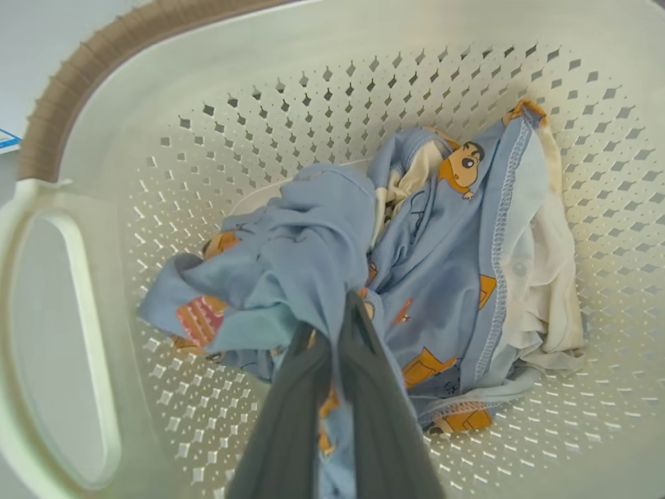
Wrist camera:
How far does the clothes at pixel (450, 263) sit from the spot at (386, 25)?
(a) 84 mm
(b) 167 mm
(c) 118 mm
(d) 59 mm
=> (c) 118 mm
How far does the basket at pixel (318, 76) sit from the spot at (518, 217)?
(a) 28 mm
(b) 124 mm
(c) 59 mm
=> (b) 124 mm
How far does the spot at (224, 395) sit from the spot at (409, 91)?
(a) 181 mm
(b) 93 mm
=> (a) 181 mm
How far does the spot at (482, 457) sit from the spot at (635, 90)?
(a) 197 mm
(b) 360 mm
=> (a) 197 mm
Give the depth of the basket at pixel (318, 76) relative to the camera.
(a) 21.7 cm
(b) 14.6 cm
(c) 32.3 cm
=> (b) 14.6 cm
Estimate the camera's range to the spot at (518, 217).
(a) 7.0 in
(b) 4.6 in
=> (a) 7.0 in
